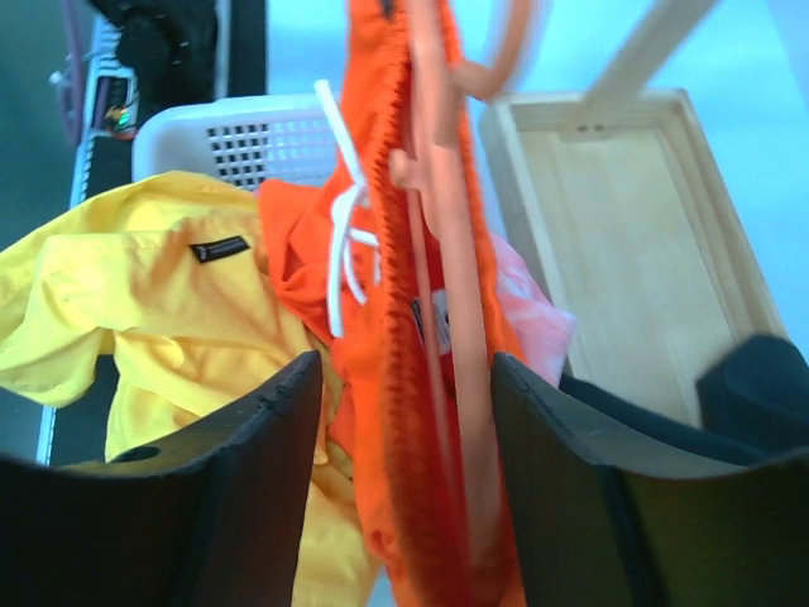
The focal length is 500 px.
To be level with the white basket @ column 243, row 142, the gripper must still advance 288 millimetres.
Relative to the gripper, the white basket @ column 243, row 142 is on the left.
